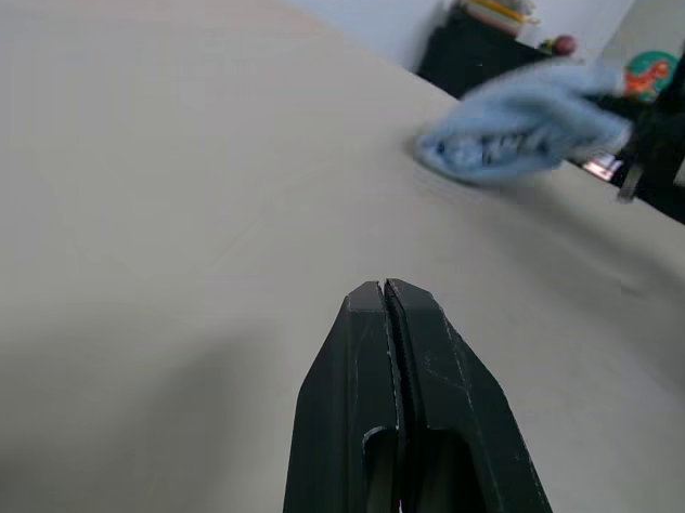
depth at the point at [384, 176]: 31 centimetres
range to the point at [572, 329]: 24 centimetres
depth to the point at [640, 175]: 29 centimetres
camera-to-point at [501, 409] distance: 6 centimetres
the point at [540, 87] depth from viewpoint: 31 centimetres
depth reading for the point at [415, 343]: 7 centimetres
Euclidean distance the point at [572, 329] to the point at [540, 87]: 18 centimetres
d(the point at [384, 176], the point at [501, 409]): 26 centimetres
